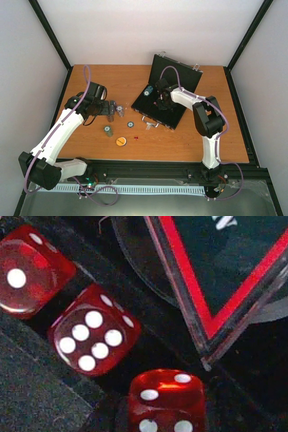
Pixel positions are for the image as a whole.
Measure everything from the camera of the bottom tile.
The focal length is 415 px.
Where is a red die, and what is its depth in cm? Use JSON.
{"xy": [167, 419], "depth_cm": 7.7}
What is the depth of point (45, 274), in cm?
8.9
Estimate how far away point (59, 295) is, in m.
0.10
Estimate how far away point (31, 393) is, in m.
0.11
